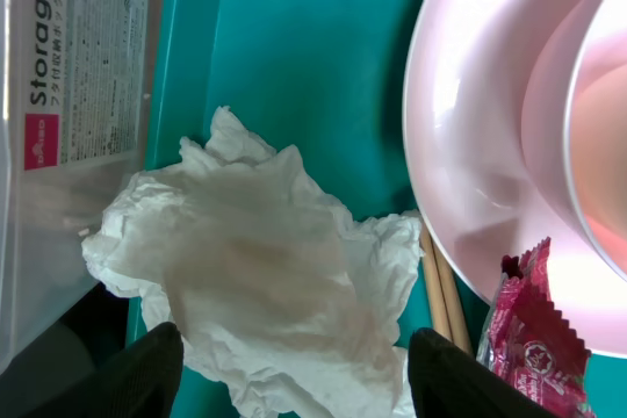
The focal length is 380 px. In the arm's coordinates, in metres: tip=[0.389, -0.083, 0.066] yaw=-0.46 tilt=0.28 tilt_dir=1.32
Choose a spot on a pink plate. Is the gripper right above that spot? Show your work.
Pink plate: pixel (480, 40)
Where the gripper would land: (297, 319)
Gap right in the picture ≈ 0.058 m
Gap up in the picture ≈ 0.084 m
Picture right, in the arm's axes = (cos(yaw), sin(yaw)) = (cos(-0.46), sin(-0.46)) = (0.896, -0.444)
Picture up, in the arm's axes = (-sin(yaw), cos(yaw)) = (0.444, 0.896)
Move = gap right * picture right + gap up * picture up = 0.058 * (0.896, -0.444) + 0.084 * (0.444, 0.896) = (0.089, 0.050) m
Goal = tip + move = (0.389, -0.083) + (0.089, 0.050) = (0.478, -0.033) m
Distance to move = sqrt(0.089^2 + 0.050^2) = 0.102 m
Lined up (within 0.02 m)? 0.102 >= 0.02, so no
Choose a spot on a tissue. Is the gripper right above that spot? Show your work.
Tissue: pixel (279, 280)
Where the gripper would land: (297, 319)
Gap right in the picture ≈ -0.006 m
Gap up in the picture ≈ 0.008 m
Picture right, in the arm's axes = (cos(yaw), sin(yaw)) = (cos(-0.46), sin(-0.46)) = (0.896, -0.444)
Picture up, in the arm's axes = (-sin(yaw), cos(yaw)) = (0.444, 0.896)
Move = gap right * picture right + gap up * picture up = -0.006 * (0.896, -0.444) + 0.008 * (0.444, 0.896) = (-0.002, 0.010) m
Goal = tip + move = (0.389, -0.083) + (-0.002, 0.010) = (0.387, -0.073) m
Distance to move = sqrt((-0.002)^2 + 0.010^2) = 0.010 m
Lined up (within 0.02 m)? 0.010 < 0.02, so yes
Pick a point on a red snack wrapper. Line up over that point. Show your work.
Red snack wrapper: pixel (534, 353)
Where the gripper would land: (297, 319)
Gap right in the picture ≈ 0.070 m
Gap up in the picture ≈ -0.011 m
Picture right, in the arm's axes = (cos(yaw), sin(yaw)) = (cos(-0.46), sin(-0.46)) = (0.896, -0.444)
Picture up, in the arm's axes = (-sin(yaw), cos(yaw)) = (0.444, 0.896)
Move = gap right * picture right + gap up * picture up = 0.070 * (0.896, -0.444) + (-0.011) * (0.444, 0.896) = (0.058, -0.041) m
Goal = tip + move = (0.389, -0.083) + (0.058, -0.041) = (0.447, -0.124) m
Distance to move = sqrt(0.058^2 + (-0.041)^2) = 0.071 m
Lined up before the move (within 0.02 m)? 0.071 >= 0.02, so no
